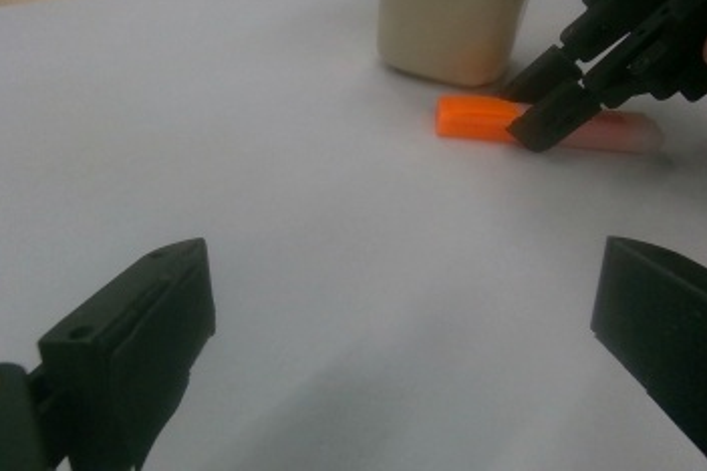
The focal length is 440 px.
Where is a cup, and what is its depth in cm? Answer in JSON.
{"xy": [452, 35], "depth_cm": 24.4}
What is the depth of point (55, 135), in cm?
21.6
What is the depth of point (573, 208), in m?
0.21
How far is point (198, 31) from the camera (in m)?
0.30
